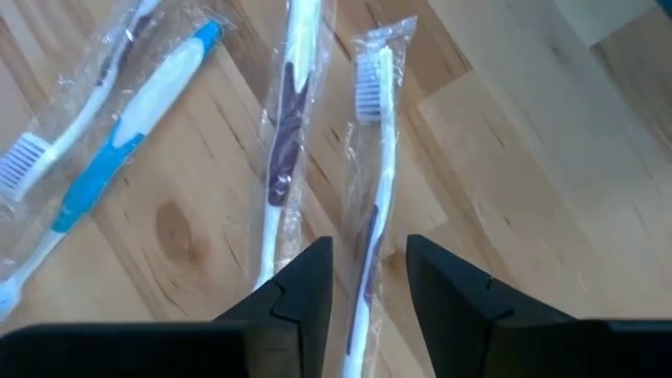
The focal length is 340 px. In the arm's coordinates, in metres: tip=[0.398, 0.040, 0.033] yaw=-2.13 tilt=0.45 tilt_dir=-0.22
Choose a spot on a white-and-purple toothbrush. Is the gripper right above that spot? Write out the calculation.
White-and-purple toothbrush: pixel (384, 187)
Going straight down, the gripper lands at: (380, 239)
Error right in the picture ≈ 0.002 m
Error up in the picture ≈ 0.021 m
Picture right, in the arm's axes = (cos(yaw), sin(yaw)) = (cos(-2.13), sin(-2.13)) = (-0.531, -0.848)
Picture up, in the arm's axes = (-sin(yaw), cos(yaw)) = (0.848, -0.531)
Move = error right * picture right + error up * picture up = 0.002 * (-0.531, -0.848) + 0.021 * (0.848, -0.531) = (0.017, -0.013) m
Target = tip + move = (0.398, 0.040) + (0.017, -0.013) = (0.415, 0.027) m
Length of the move = sqrt(0.017^2 + (-0.013)^2) = 0.021 m
Lined up (within 0.02 m)? 0.021 >= 0.02, so no
